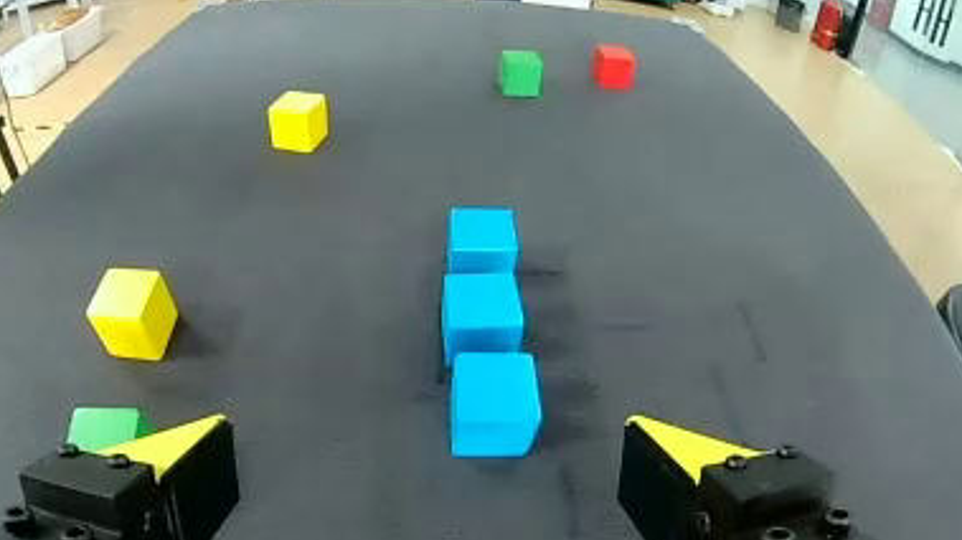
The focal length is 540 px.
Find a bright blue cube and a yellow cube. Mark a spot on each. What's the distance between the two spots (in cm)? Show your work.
Bright blue cube: at (496, 414), depth ≈ 17.9 cm
Yellow cube: at (130, 313), depth ≈ 19.9 cm
Difference across the image ≈ 15.4 cm
Depth difference = 19.9 − 17.9 = 2.0 cm
Straight-line distance = √(difference across the image² + depth difference²) = √(15.4² + 2.0²) = 15.5 cm
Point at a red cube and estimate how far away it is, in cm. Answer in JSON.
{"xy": [615, 64], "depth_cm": 44.7}
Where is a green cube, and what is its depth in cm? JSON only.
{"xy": [519, 64], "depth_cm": 41.6}
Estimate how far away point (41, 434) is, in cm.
17.7
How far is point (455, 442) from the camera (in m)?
0.19
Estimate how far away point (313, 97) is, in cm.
35.2
